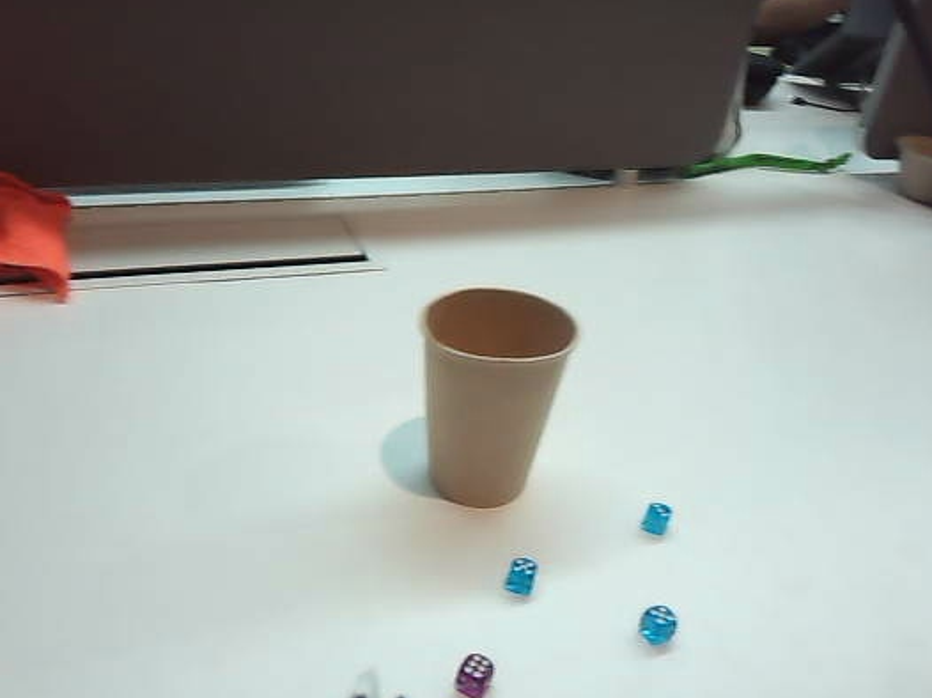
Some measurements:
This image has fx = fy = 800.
### The spot occupied by the purple dice @ (x=475, y=677) is where the paper cup @ (x=493, y=397) needs to end up; what move in the camera's left/right, up/down and forward/back directions gets it there?
A: left: 0.9 cm, down: 10.8 cm, back: 5.3 cm
B: left: 0.9 cm, up: 10.8 cm, back: 5.3 cm
A

### Please say whether the paper cup is too wide for gripper fingers that open to 8 cm.
A: Yes
B: No
B

